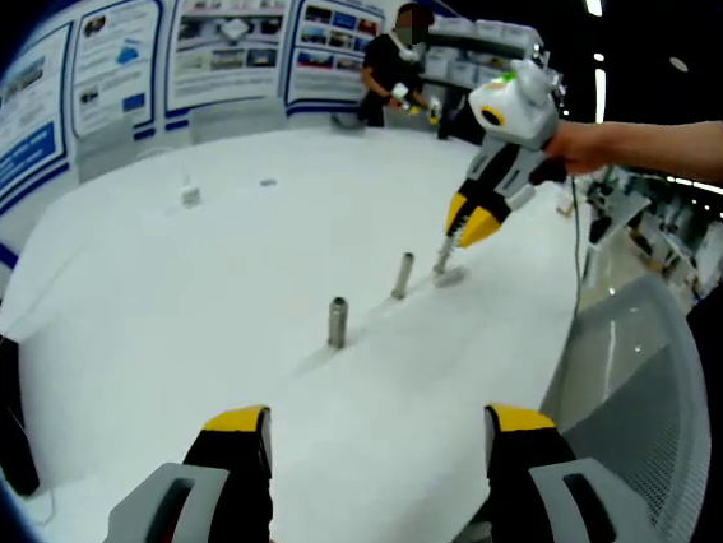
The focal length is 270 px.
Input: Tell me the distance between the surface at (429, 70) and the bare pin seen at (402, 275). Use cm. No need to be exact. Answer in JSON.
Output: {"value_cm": 287}
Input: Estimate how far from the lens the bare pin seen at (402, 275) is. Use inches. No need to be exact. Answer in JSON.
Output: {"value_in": 12}
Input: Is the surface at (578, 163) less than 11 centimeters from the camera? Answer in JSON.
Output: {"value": false}
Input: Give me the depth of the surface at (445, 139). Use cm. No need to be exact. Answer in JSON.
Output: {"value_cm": 146}
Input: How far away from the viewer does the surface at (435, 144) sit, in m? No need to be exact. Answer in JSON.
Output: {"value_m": 1.23}
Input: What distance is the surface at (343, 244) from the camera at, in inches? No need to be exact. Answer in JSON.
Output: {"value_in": 15}
